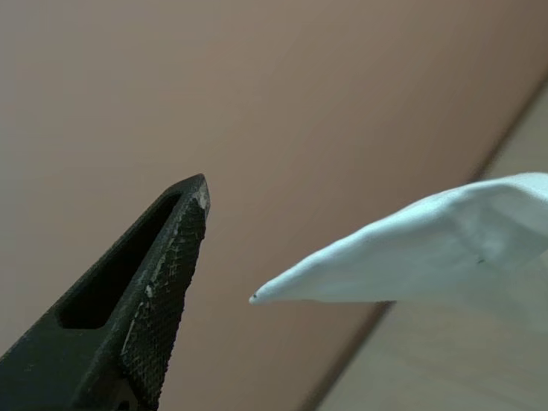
(1) Which would the camera see as farther away: the point at [355, 363] or the point at [504, 348]?
Solution: The point at [355, 363].
(2) Looking at this photo, what's the depth of the point at [217, 399] in centimetres?
Solution: 90.3 centimetres.
(3) How far from the camera would you say the point at [257, 164] is in centimetres?
Solution: 89.7 centimetres.
